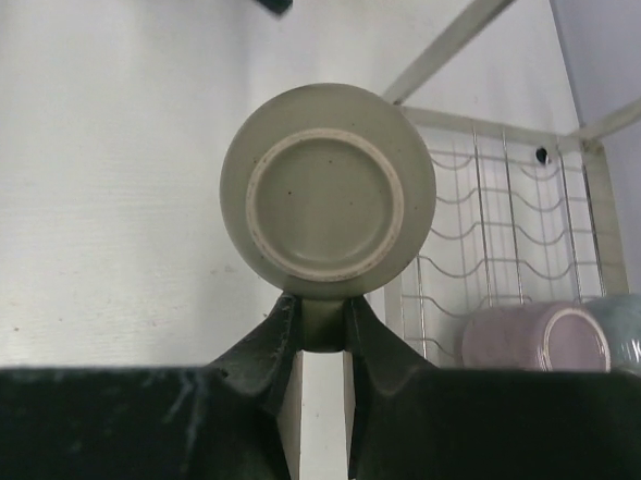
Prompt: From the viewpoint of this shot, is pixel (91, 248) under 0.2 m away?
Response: no

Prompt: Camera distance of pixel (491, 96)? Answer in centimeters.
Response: Pixel (491, 96) sits about 54.2 cm away.

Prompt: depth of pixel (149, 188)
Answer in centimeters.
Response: It's 37.6 cm away.

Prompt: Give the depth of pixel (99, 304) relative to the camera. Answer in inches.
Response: Roughly 13.5 in from the viewpoint.

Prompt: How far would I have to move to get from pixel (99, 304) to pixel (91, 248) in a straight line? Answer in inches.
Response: It comes to 1.8 in.

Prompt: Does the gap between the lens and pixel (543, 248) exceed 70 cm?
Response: no

